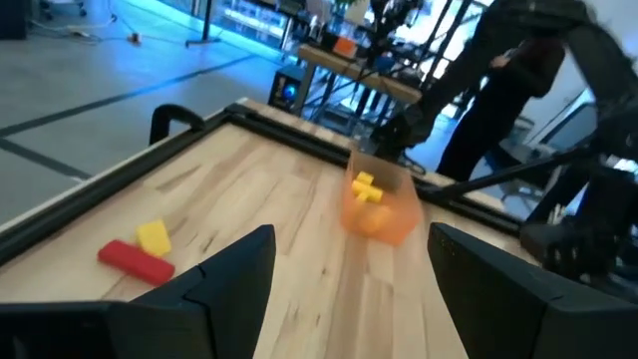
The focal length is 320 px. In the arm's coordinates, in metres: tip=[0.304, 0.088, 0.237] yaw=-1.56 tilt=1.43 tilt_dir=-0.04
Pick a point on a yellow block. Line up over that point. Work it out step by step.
Yellow block: at (154, 240)
Going straight down, the gripper lands: below the picture
Gap right in the picture ≈ -0.142 m
Gap up in the picture ≈ 0.209 m
Picture right, in the arm's axes = (cos(yaw), sin(yaw)) = (cos(-1.56), sin(-1.56)) = (0.011, -1.000)
Picture up, in the arm's axes = (-sin(yaw), cos(yaw)) = (1.000, 0.011)
Move = gap right × picture right + gap up × picture up = -0.142 × (0.011, -1.000) + 0.209 × (1.000, 0.011) = (0.207, 0.144) m
New position = tip + move = (0.304, 0.088) + (0.207, 0.144) = (0.511, 0.232) m
Distance to move = √(0.207² + 0.144²) = 0.252 m
Lined up already (within 0.02 m)? 0.252 ≥ 0.02, so no
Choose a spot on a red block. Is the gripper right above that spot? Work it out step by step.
Red block: at (121, 254)
Going straight down, the gripper lands: below the picture
Gap right in the picture ≈ -0.163 m
Gap up in the picture ≈ 0.178 m
Picture right, in the arm's axes = (cos(yaw), sin(yaw)) = (cos(-1.56), sin(-1.56)) = (0.011, -1.000)
Picture up, in the arm's axes = (-sin(yaw), cos(yaw)) = (1.000, 0.011)
Move = gap right × picture right + gap up × picture up = -0.163 × (0.011, -1.000) + 0.178 × (1.000, 0.011) = (0.176, 0.165) m
New position = tip + move = (0.304, 0.088) + (0.176, 0.165) = (0.480, 0.253) m
Distance to move = √(0.176² + 0.165²) = 0.241 m
Lined up (within 0.02 m)? 0.241 ≥ 0.02, so no
